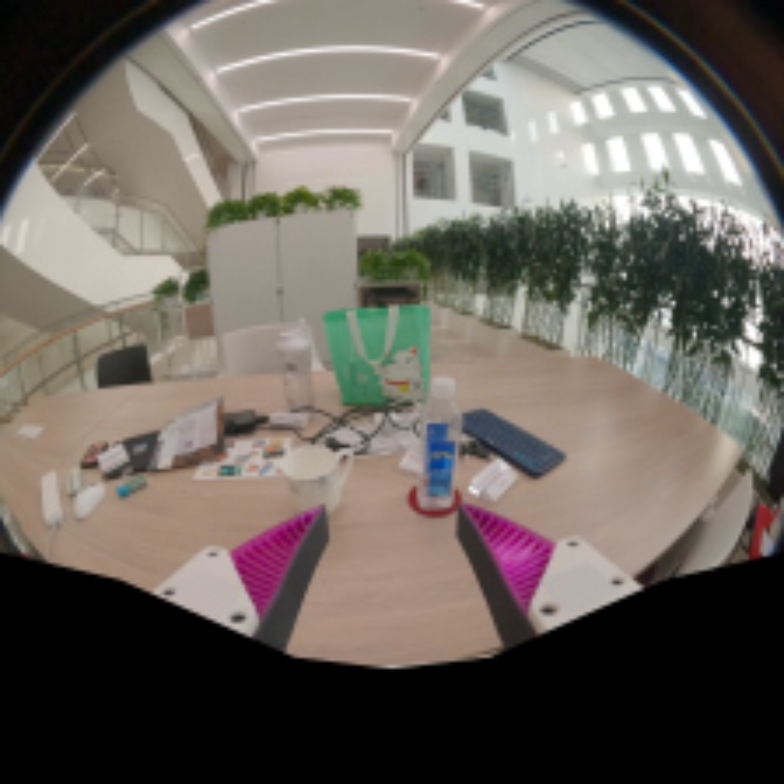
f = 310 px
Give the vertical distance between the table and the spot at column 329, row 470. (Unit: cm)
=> 9.1
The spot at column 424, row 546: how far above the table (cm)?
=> 0.0
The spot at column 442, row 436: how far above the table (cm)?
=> 14.1
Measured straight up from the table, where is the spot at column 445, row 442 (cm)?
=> 13.2
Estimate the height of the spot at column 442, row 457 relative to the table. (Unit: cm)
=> 10.8
